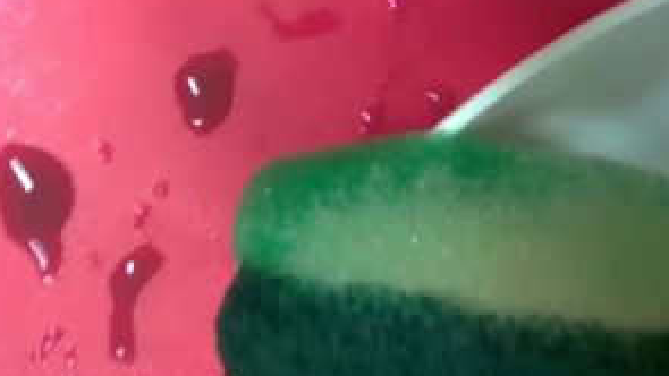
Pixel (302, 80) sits 9.7 cm from the camera.
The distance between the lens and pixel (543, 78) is 9.1 cm.
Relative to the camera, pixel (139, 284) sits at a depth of 10.2 cm.
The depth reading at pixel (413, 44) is 9.5 cm.
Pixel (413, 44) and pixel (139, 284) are 4.8 cm apart.
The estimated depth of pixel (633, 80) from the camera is 9.2 cm.
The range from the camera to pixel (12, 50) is 9.7 cm.
